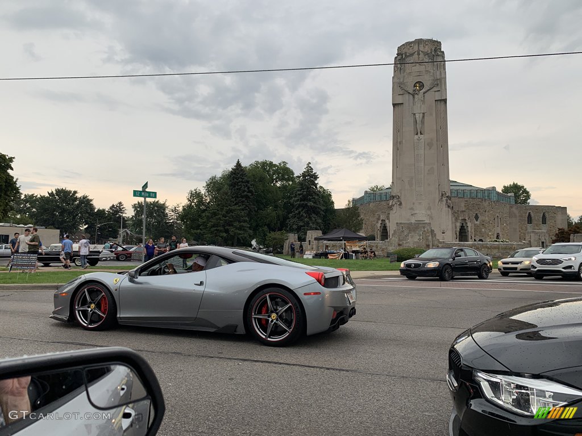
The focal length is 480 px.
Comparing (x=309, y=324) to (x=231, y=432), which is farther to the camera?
(x=309, y=324)

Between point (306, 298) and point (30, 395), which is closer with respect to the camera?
point (30, 395)

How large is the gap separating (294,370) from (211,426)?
1.74 metres

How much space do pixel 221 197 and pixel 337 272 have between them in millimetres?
66662

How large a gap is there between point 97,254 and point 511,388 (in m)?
29.7

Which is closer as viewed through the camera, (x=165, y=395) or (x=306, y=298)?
(x=165, y=395)

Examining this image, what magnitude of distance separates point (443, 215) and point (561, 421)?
4716 centimetres

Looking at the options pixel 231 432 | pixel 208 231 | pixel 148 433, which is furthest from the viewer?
pixel 208 231

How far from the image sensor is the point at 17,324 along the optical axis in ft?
25.6

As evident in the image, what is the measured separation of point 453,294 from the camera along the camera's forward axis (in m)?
14.1

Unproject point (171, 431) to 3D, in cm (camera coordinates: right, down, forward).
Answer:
(-88, 159, 354)

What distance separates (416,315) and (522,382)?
24.6 ft

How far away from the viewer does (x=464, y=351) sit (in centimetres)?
285

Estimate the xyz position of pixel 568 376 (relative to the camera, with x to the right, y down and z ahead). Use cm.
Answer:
(131, 75, 225)

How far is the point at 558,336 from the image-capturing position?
104 inches

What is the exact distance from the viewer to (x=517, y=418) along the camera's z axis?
2172 mm

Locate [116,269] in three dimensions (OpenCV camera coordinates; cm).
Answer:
(-817, 240, 2223)

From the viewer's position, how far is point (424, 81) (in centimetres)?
4844

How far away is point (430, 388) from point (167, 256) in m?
4.24

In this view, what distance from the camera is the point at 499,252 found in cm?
4188

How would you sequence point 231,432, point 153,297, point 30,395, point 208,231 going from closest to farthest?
point 30,395 < point 231,432 < point 153,297 < point 208,231

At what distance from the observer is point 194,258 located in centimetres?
722

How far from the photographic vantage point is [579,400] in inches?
83.3
